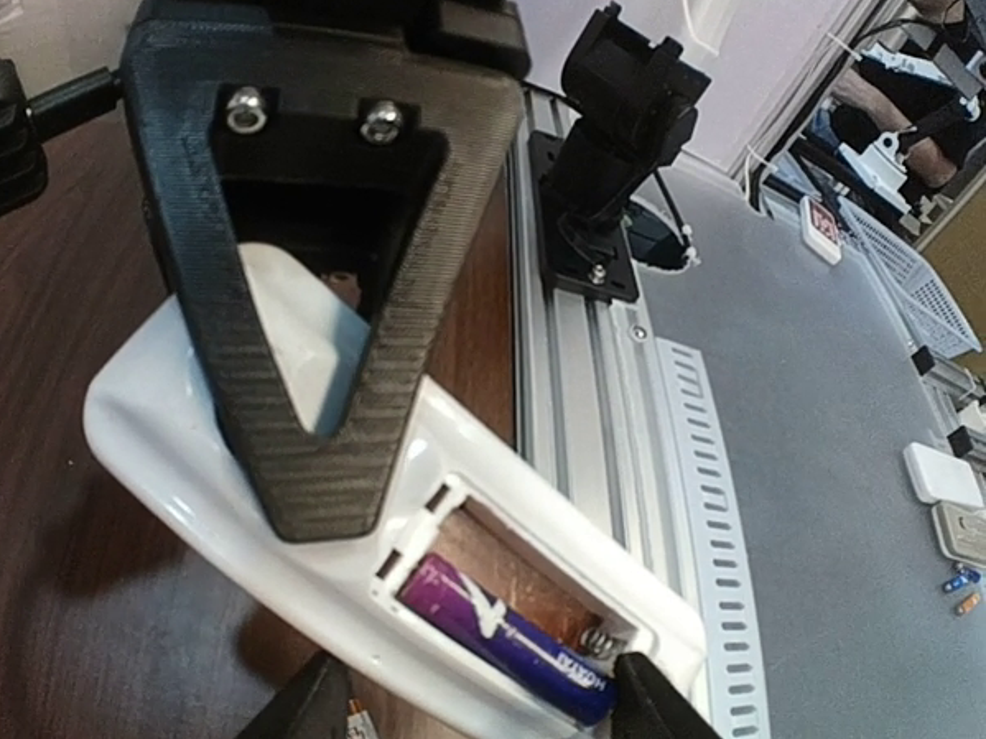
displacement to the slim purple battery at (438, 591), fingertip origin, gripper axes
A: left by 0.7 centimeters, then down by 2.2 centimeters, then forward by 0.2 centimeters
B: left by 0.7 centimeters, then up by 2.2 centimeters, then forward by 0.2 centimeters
B

